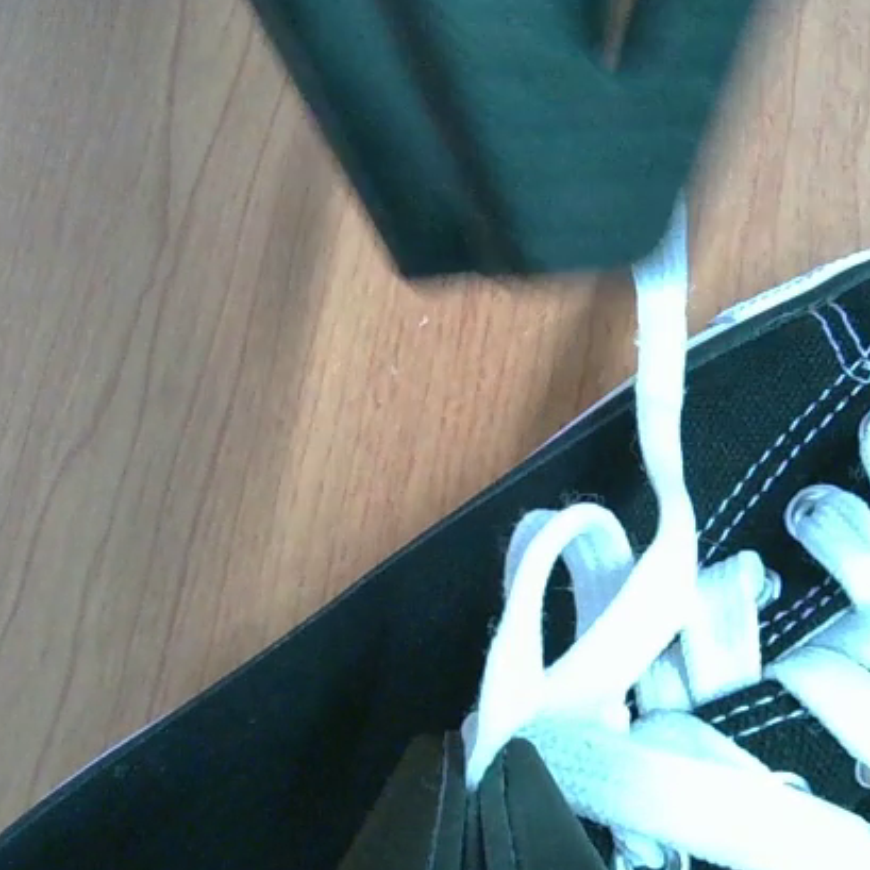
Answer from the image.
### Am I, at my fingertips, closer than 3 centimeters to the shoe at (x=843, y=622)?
No.

